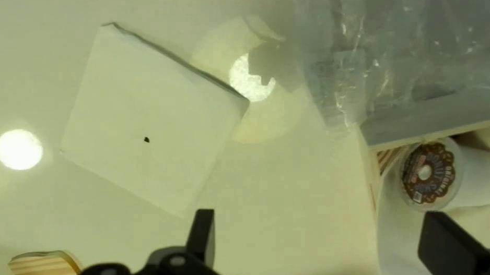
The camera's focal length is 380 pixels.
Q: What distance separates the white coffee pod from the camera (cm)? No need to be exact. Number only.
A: 23
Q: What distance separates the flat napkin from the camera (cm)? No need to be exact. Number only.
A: 30
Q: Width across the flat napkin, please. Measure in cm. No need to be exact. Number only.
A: 12
